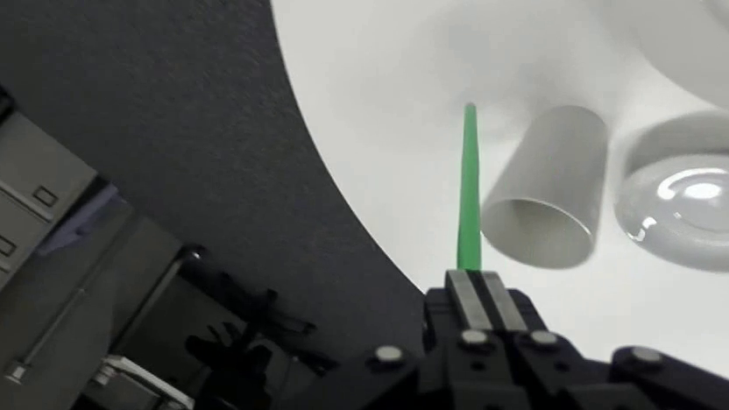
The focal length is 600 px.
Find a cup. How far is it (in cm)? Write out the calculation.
Pixel: (526, 228)
Endpoints: (530, 265), (562, 107)
Size in the image = √((562 − 530)² + (265 − 107)²) = 161 px
True size ≈ 12.6 cm
Depth = focal length × true size ÷ size in the image = 600 × 12.6 ÷ 161 = 47.0 cm
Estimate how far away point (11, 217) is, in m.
2.836
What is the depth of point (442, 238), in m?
0.716
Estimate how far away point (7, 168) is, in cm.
285.6
